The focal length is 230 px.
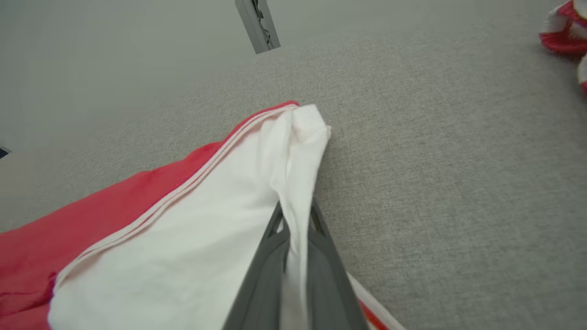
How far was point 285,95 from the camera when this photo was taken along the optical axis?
0.687ft

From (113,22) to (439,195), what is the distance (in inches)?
28.76

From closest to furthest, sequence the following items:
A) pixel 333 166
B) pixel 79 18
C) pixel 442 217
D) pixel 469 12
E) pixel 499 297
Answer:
pixel 499 297
pixel 442 217
pixel 333 166
pixel 469 12
pixel 79 18

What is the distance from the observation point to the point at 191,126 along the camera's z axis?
22.4 centimetres

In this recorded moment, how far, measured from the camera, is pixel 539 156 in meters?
0.116

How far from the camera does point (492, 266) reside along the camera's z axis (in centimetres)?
9.6

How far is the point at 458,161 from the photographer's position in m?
0.126

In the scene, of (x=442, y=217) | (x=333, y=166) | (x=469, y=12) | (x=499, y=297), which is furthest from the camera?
(x=469, y=12)

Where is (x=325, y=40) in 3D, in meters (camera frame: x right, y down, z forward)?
(0.039, -0.169, 0.266)

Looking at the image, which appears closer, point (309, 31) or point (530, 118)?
point (530, 118)

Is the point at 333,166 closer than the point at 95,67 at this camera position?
Yes

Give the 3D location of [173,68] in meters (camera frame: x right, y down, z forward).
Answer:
(-0.316, -0.301, 0.588)

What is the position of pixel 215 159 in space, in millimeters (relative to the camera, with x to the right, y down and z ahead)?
(-53, -16, 155)

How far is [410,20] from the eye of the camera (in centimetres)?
24.1

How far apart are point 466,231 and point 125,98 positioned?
0.823 meters

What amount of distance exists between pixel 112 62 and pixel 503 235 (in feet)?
2.647

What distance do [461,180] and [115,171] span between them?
0.283 meters

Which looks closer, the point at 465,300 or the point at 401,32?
the point at 465,300

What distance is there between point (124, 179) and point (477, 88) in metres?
0.296

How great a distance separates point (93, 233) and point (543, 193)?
0.271m

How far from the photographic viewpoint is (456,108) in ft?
0.485

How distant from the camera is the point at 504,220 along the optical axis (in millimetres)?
104

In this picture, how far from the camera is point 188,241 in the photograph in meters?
0.129
